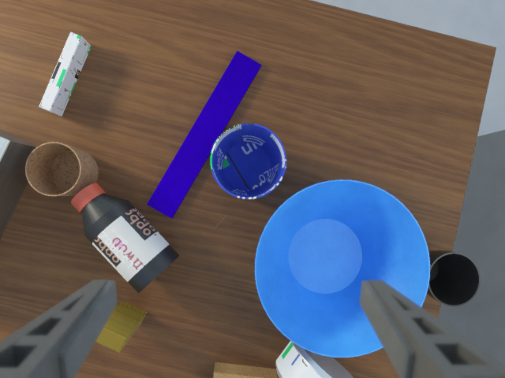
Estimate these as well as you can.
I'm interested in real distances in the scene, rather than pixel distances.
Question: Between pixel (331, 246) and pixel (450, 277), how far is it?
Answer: about 12.5 cm

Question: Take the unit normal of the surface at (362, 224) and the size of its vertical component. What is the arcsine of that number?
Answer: about 33 deg

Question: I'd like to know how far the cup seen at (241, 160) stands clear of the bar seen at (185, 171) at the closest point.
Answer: about 1.2 cm

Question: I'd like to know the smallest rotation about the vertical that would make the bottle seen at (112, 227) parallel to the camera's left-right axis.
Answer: about 47 deg

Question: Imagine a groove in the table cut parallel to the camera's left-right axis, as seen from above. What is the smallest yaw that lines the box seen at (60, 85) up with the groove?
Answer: about 68 deg

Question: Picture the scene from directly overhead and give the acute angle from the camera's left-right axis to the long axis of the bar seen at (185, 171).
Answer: about 60 deg

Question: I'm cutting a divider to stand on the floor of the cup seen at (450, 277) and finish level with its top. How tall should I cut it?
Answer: about 5.4 cm

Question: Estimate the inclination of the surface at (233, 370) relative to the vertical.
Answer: about 1 deg

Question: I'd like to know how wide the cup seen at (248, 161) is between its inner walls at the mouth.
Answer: about 6.6 cm

